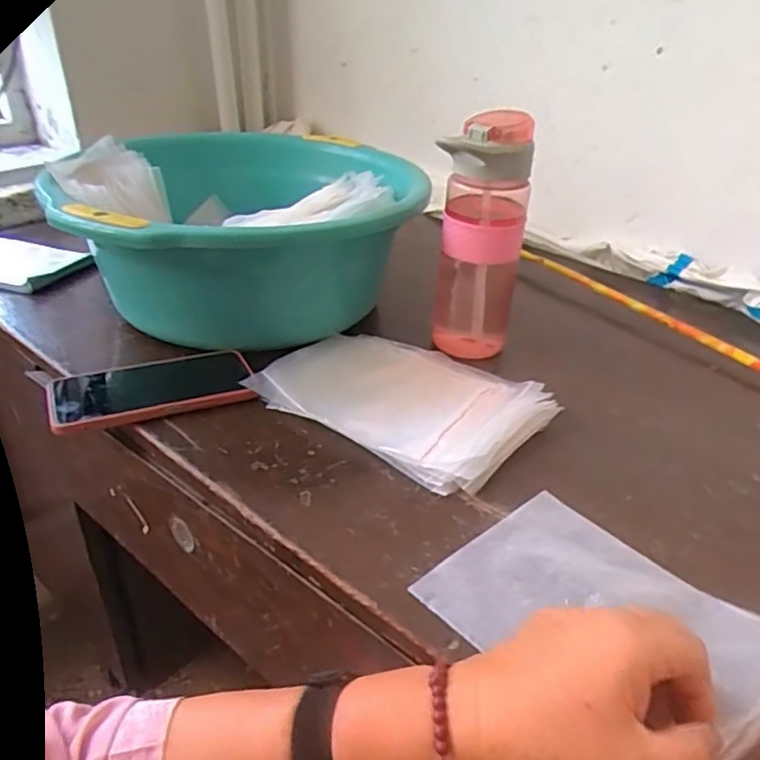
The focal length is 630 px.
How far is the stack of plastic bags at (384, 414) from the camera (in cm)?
55.4
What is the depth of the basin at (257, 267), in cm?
68.0
